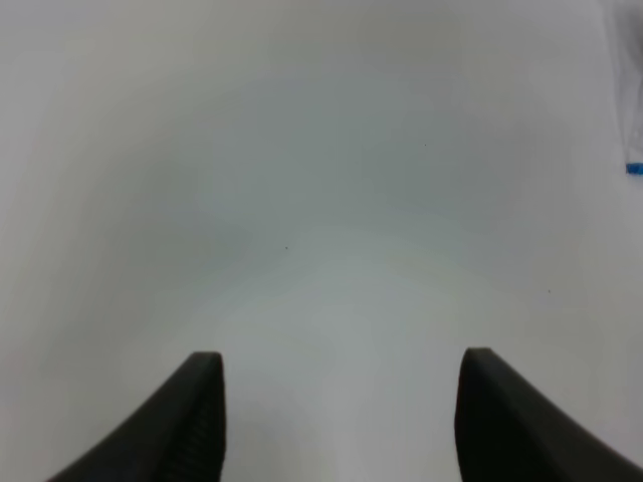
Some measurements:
<question>What's the camera's distance to the spot at (554, 288), in inches? Round it. Return JSON.</question>
<answer>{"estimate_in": 17}</answer>
<question>Let me know whether the spot at (303, 38) is farther from the camera than 40 inches. Return JSON.</question>
<answer>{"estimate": false}</answer>
<question>The spot at (93, 281) and the spot at (607, 145): which is further from the camera? Return JSON.</question>
<answer>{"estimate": "spot at (607, 145)"}</answer>
<question>Depth reading at the spot at (38, 81), in inches? Round it. Return JSON.</question>
<answer>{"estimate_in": 21}</answer>
<question>distance from camera to the spot at (292, 164), in inches? Round it. Return JSON.</question>
<answer>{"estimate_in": 19}</answer>
<question>Tell me the distance from the viewpoint to the spot at (531, 126). (in inches) Round it. Return JSON.</question>
<answer>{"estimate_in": 20}</answer>
